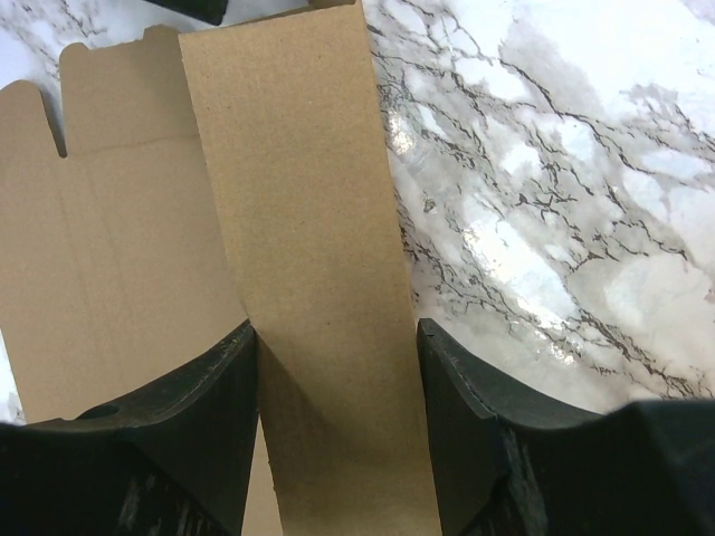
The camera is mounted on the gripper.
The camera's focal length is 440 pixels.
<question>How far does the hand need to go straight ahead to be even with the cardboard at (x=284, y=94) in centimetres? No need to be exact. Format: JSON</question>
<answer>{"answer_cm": 3}</answer>
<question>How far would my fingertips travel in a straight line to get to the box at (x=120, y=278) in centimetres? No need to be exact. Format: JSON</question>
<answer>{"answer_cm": 14}</answer>
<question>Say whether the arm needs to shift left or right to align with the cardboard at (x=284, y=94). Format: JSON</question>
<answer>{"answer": "left"}</answer>
